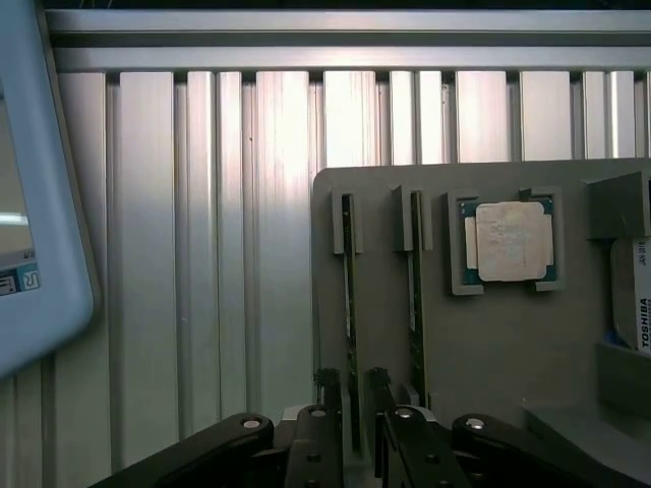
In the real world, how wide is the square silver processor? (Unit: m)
0.048 m
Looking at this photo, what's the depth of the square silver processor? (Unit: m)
0.218 m
